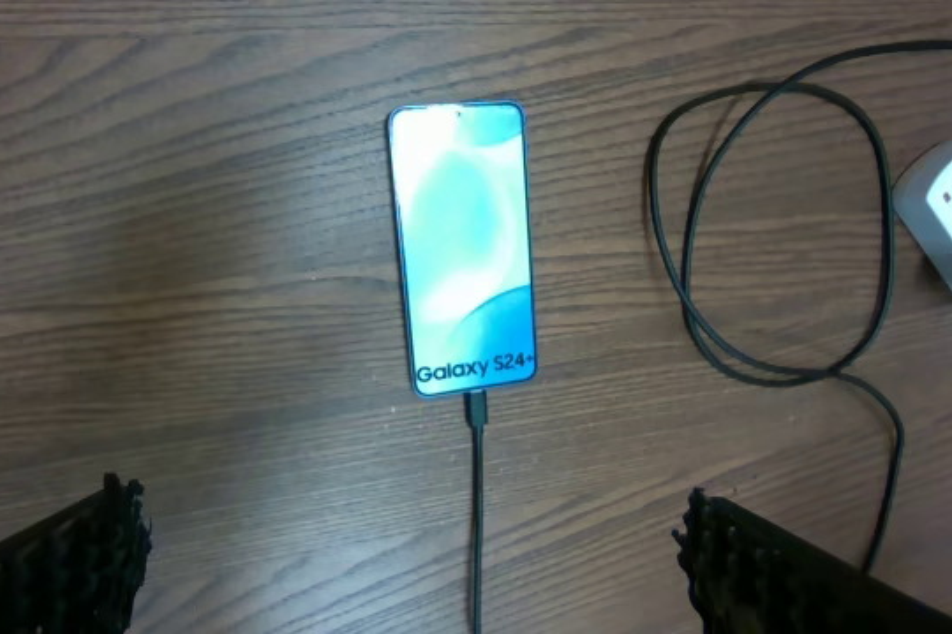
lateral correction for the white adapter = Right
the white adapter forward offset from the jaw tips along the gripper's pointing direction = 29.5 cm
